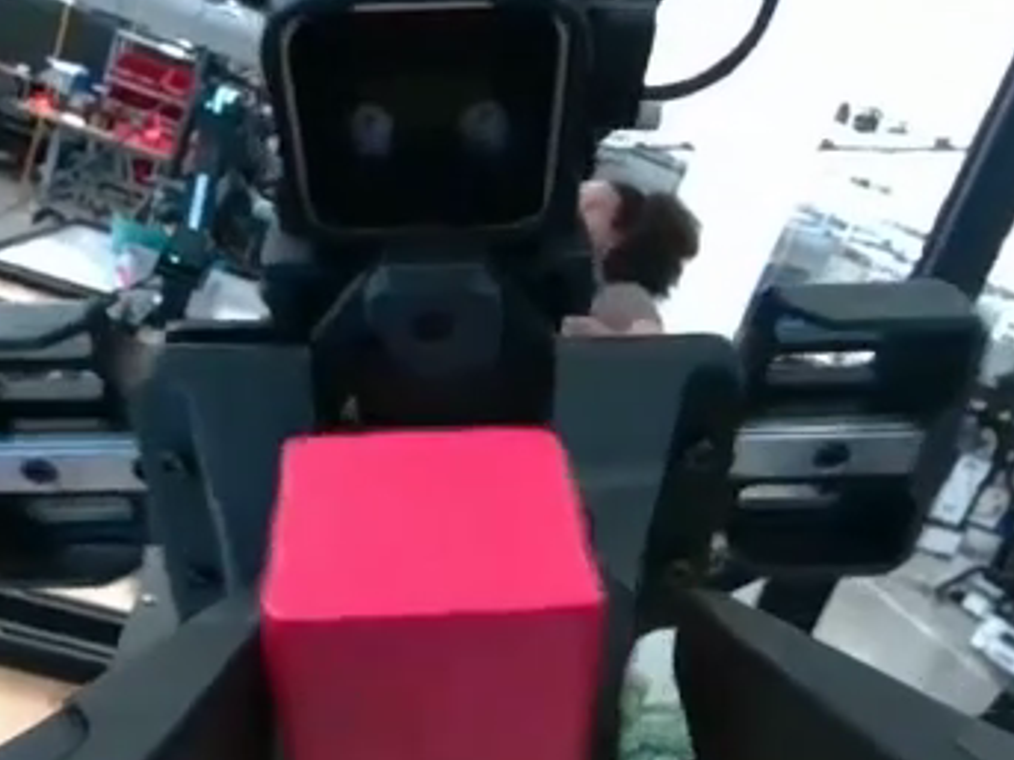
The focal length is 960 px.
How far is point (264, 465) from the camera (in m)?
0.170
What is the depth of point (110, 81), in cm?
507.3
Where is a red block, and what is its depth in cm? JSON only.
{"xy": [433, 578], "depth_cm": 9.4}
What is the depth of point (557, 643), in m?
0.093
